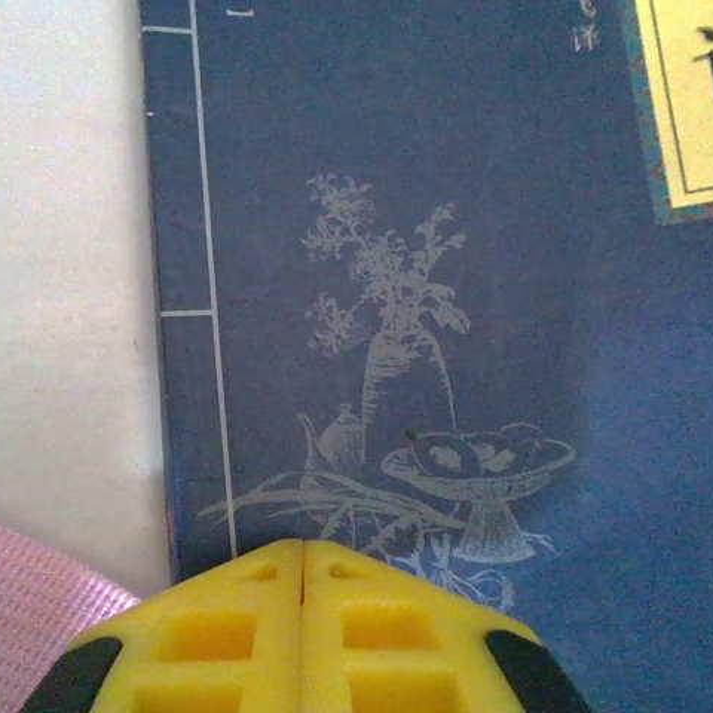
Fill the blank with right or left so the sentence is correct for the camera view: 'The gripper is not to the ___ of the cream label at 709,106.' Right
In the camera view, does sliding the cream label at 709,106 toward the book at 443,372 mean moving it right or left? Left
